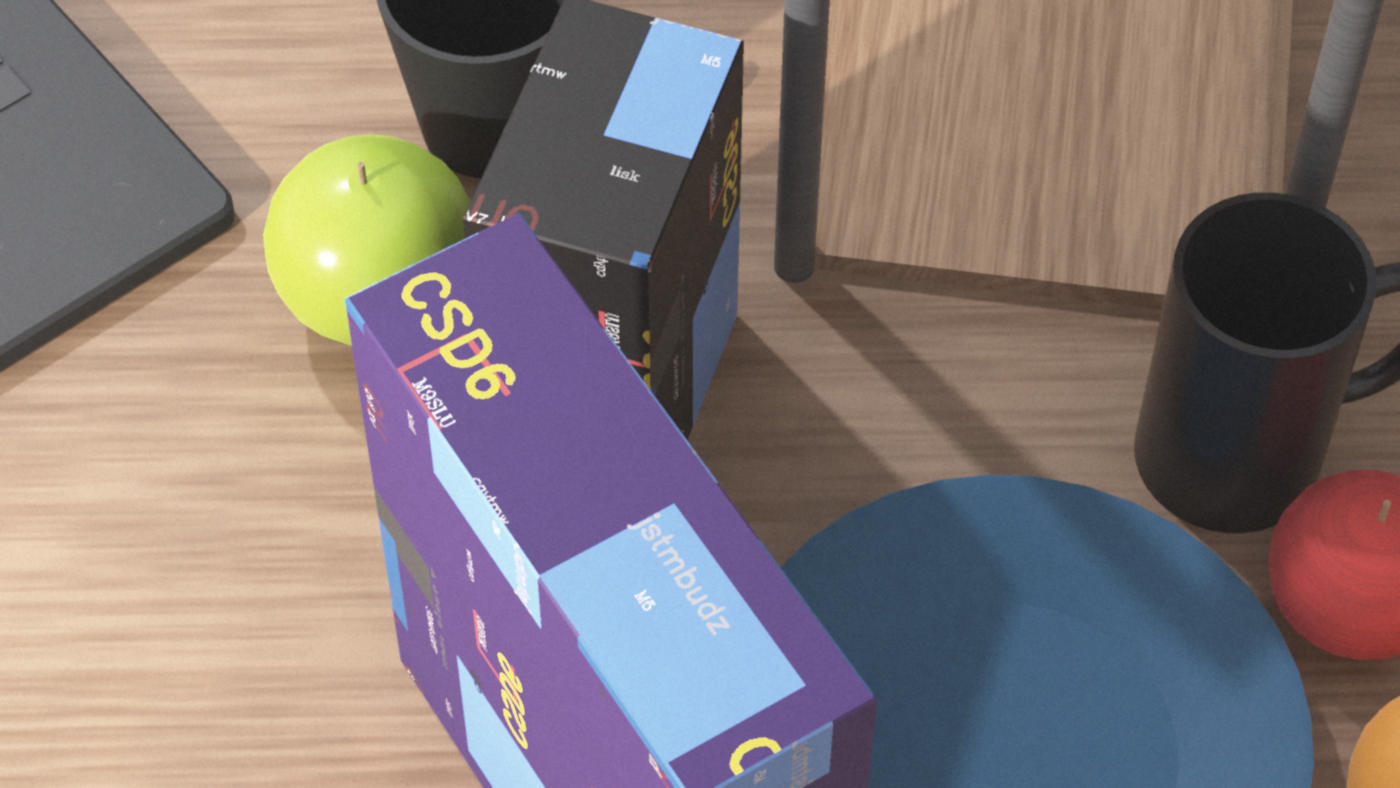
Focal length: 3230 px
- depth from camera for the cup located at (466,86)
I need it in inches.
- I'd estimate 44.7 in.
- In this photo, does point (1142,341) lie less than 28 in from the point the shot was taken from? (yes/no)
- no
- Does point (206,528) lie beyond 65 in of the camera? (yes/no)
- no
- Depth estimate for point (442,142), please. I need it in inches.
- Roughly 46.5 in.
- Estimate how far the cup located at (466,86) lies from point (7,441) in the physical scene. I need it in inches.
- Approximately 8.0 in.
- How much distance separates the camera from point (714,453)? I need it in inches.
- 44.5 in from the camera.
